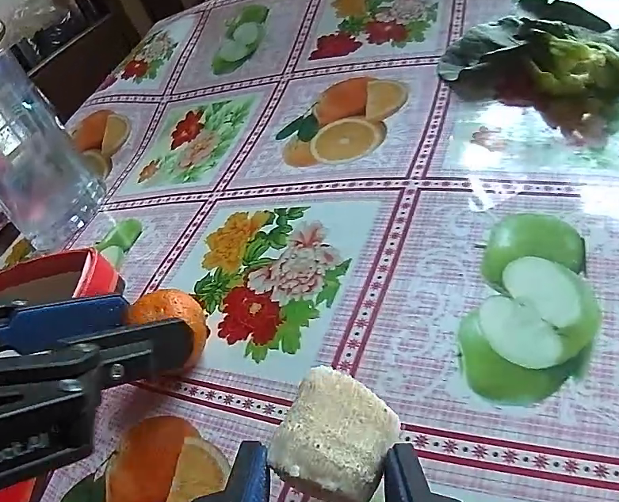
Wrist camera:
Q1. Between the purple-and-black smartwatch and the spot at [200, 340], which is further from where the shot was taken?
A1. no purple-and-black smartwatch in view

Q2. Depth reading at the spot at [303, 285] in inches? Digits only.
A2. 8.2

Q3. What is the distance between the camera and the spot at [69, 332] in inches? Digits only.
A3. 6.9

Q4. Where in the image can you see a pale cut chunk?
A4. [330, 446]

